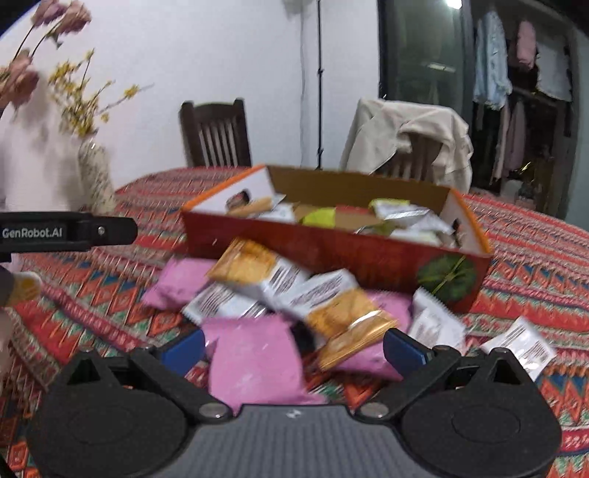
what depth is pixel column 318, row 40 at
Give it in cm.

133.4 centimetres

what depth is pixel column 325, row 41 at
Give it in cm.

134.3 centimetres

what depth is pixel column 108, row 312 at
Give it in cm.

24.3 centimetres

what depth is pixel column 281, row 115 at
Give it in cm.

143.7 centimetres

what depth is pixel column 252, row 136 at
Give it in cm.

126.7 centimetres

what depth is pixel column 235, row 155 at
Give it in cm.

114.4 centimetres

